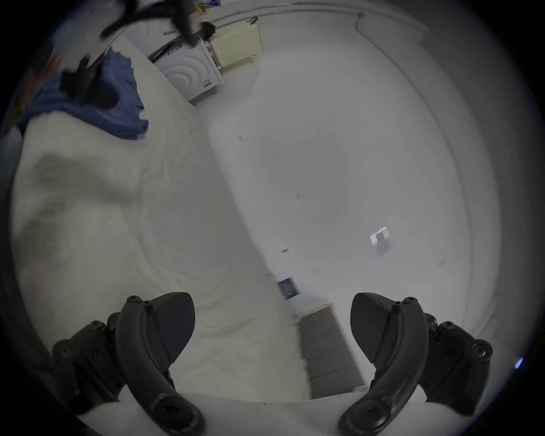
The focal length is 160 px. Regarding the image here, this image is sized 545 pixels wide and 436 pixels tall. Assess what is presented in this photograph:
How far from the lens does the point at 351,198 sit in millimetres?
1150

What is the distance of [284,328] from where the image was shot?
63.8cm

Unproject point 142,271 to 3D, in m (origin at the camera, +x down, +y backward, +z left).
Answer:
(0.098, -0.224, 0.239)

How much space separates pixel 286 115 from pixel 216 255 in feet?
4.10

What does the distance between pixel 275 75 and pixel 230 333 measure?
191.7 cm

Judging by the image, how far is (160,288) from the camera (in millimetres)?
244

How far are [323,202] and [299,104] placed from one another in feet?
2.93

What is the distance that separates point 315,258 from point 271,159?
0.84 metres

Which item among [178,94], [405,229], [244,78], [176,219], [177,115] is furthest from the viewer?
[244,78]

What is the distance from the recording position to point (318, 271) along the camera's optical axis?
1.19 m

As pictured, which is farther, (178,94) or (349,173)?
(349,173)

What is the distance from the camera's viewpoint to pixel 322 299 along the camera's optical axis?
118.6 centimetres

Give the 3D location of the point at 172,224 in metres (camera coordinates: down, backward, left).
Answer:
(0.016, -0.361, 0.255)

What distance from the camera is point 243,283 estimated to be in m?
0.55

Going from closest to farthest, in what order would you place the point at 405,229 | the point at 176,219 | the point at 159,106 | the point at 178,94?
the point at 176,219
the point at 159,106
the point at 178,94
the point at 405,229

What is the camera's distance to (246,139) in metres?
1.24

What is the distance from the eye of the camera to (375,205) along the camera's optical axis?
1.12 meters

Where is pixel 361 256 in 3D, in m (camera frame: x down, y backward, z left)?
(0.309, -1.145, -0.715)

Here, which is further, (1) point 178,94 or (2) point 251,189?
(2) point 251,189

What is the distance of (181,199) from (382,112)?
5.710 feet

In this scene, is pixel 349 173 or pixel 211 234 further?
pixel 349 173

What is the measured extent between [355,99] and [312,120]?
20.77 inches

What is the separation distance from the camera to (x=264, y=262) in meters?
0.91
